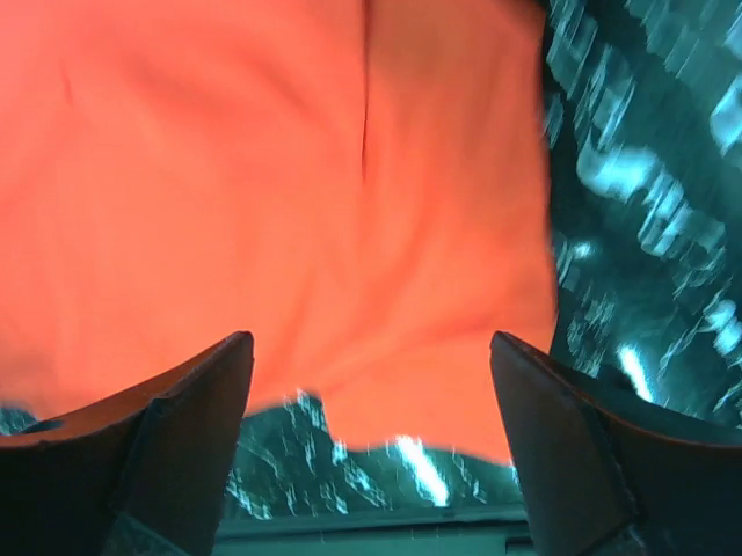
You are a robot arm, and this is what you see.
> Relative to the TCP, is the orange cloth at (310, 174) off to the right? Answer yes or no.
No
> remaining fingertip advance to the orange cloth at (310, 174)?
Around 12.8 cm
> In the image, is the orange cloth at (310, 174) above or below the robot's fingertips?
Above
